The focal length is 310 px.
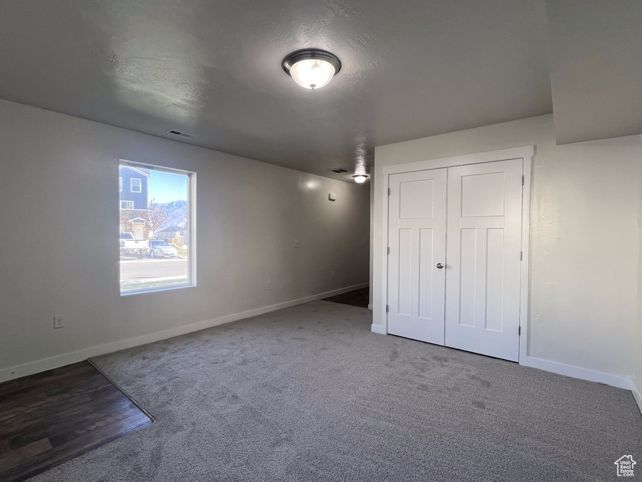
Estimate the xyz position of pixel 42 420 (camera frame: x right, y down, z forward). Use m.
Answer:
(-2.02, 1.30, 2.28)

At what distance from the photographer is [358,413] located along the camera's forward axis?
233 centimetres

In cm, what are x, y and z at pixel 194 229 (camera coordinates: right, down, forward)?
(-177, -16, 437)

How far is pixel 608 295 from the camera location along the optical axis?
284 centimetres

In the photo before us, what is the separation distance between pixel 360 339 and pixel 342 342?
0.27m

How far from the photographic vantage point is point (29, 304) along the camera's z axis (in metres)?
3.03

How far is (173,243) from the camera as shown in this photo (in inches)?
167

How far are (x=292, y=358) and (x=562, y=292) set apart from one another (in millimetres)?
2781

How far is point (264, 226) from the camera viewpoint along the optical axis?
211 inches

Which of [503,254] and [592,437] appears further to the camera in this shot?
[503,254]

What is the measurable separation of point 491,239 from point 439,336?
1.30m

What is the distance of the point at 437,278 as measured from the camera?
12.5 ft

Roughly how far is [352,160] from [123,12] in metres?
3.79

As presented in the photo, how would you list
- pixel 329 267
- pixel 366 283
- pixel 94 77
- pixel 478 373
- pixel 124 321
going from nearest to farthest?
1. pixel 94 77
2. pixel 478 373
3. pixel 124 321
4. pixel 329 267
5. pixel 366 283

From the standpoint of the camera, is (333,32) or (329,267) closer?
(333,32)

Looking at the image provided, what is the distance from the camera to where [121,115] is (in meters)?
3.23

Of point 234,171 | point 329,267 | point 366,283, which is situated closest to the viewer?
point 234,171

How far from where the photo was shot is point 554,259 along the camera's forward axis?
309cm

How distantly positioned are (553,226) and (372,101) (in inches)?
84.8

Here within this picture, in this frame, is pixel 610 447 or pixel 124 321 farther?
pixel 124 321

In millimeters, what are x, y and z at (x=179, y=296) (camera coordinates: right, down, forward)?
(-1893, 743, 4207)

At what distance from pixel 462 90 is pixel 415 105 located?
1.38 ft

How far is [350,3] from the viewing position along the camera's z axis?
163 centimetres
